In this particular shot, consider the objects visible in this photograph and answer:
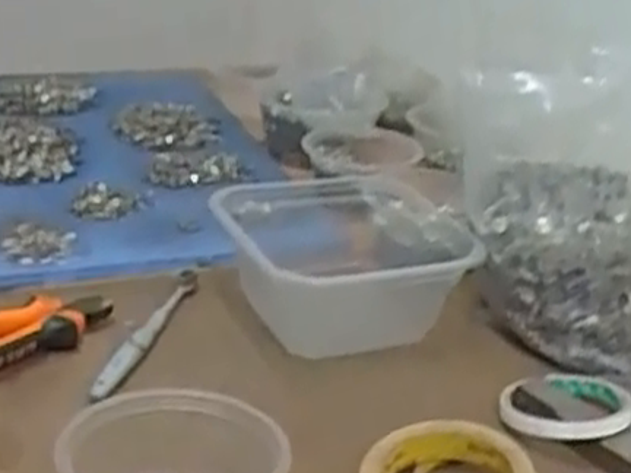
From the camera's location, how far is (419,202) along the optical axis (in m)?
0.951

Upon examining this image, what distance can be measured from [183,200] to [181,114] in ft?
0.697

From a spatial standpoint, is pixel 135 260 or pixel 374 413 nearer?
pixel 374 413

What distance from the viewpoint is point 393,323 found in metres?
0.761

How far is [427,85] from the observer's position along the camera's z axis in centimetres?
128.8

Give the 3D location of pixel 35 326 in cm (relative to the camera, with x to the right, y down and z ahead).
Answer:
(-19.0, 6.1, 72.0)

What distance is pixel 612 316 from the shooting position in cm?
74.4

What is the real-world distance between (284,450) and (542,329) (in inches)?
10.92

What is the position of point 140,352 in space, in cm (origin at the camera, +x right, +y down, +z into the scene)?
(-11.9, 7.9, 72.3)

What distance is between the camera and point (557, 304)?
0.735 m

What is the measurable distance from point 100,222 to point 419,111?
1.342 ft

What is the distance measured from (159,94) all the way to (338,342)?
0.573 m

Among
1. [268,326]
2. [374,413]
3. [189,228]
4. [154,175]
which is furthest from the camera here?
[154,175]

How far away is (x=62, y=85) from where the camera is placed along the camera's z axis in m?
1.186

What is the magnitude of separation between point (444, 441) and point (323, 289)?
0.154m

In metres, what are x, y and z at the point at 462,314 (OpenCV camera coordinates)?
(0.116, 0.062, 0.819)

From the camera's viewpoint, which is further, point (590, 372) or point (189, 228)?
point (189, 228)

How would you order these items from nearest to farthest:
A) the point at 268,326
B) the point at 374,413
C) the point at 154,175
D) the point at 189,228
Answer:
the point at 374,413
the point at 268,326
the point at 189,228
the point at 154,175

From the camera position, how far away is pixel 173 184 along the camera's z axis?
999mm

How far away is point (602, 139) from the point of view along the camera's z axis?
2.577ft

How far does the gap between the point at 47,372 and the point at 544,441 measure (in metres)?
0.326

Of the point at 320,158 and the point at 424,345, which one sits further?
the point at 320,158

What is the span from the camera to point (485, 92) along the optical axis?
2.394 ft
